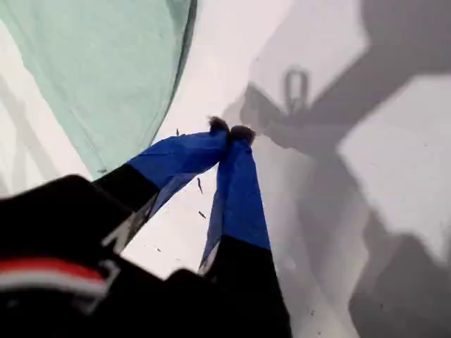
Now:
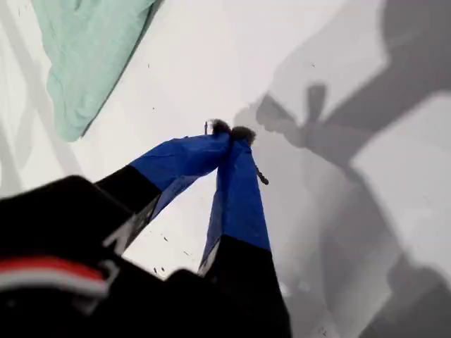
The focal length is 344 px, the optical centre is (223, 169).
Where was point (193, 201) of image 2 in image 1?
[177, 206]
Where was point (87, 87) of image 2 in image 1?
[67, 118]
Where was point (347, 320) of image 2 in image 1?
[332, 292]
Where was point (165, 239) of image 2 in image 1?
[157, 249]
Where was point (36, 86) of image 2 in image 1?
[24, 128]
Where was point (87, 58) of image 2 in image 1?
[64, 91]
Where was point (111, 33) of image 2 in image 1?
[81, 62]
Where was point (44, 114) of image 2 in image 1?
[34, 152]
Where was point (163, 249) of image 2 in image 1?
[157, 260]
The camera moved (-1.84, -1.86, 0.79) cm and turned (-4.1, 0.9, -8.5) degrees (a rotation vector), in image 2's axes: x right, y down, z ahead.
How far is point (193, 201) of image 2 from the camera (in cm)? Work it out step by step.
Match in image 1: (177, 206)
Lens distortion: small
Without the rotation = (177, 206) rotated by (4.1, -0.9, 8.5) degrees = (169, 174)
Disparity in y = 174 − 201 = -27 px
Pixels from centre = 174 − 169 = 5 px
Depth = (focal length × move down − pixels from centre × move ahead) / disparity = (344 × (-1.86) − 5 × 0.79) / (-27) = (-639.84 − 3.95) / (-27) = -643.79 / (-27) = 23.8 cm
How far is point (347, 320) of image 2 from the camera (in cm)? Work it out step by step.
Match in image 1: (332, 292)
Lens distortion: small
Without the rotation = (332, 292) rotated by (4.1, -0.9, 8.5) degrees = (307, 278)
Disparity in y = 278 − 320 = -42 px
Pixels from centre = 278 − 169 = 109 px
Depth = (focal length × move down − pixels from centre × move ahead) / disparity = (344 × (-1.86) − 109 × 0.79) / (-42) = (-639.84 − 86.11) / (-42) = -725.95 / (-42) = 17.3 cm
